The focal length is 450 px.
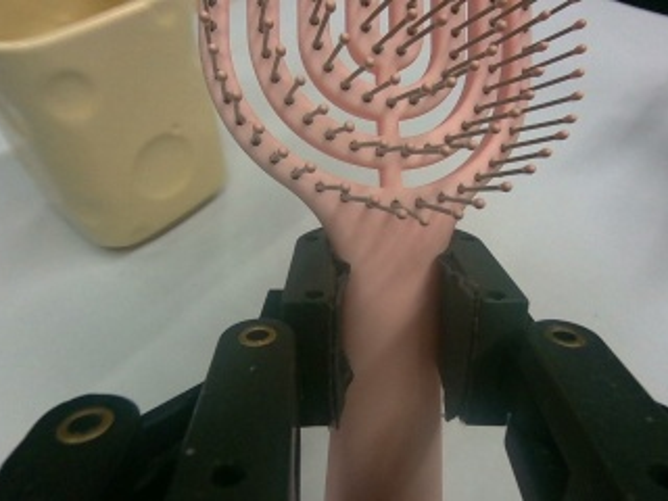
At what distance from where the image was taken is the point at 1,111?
18.2cm

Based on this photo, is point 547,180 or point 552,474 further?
point 547,180

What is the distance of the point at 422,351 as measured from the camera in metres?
0.09

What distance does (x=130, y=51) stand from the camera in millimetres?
171

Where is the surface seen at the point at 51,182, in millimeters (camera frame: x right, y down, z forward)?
(-125, -30, 201)

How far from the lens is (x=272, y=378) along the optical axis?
2.46 inches

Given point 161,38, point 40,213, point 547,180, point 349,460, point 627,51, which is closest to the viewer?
point 349,460

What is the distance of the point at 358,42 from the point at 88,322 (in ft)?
0.62

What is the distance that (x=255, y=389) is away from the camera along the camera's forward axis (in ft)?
0.20

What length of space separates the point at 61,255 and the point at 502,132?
22.8 centimetres

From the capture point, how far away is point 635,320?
212 mm

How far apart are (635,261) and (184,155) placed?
0.774 feet

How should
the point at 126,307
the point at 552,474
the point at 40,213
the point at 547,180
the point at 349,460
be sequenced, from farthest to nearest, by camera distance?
the point at 547,180 → the point at 40,213 → the point at 126,307 → the point at 349,460 → the point at 552,474

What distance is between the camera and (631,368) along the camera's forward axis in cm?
19.6

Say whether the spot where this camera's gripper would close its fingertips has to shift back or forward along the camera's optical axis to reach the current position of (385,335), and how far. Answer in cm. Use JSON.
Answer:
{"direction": "back", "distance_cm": 2.3}

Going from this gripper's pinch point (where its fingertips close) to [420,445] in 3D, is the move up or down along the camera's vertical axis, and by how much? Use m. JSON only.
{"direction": "down", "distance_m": 0.029}

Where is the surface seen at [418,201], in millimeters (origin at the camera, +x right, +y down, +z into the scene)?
(15, -8, 78)

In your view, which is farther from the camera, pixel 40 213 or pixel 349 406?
pixel 40 213

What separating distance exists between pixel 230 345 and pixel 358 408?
0.03 meters

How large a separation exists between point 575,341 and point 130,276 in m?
0.21

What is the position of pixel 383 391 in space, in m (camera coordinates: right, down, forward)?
(0.009, 0.027, 0.087)

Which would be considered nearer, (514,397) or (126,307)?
(514,397)

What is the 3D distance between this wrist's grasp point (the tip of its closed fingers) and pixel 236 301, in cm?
11.9

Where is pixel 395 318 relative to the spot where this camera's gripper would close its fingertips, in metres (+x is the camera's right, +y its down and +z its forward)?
(0.000, 0.006, -0.023)

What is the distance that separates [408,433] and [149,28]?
0.554 ft

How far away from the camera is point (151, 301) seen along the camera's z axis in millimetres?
216

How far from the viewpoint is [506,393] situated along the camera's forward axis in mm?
76
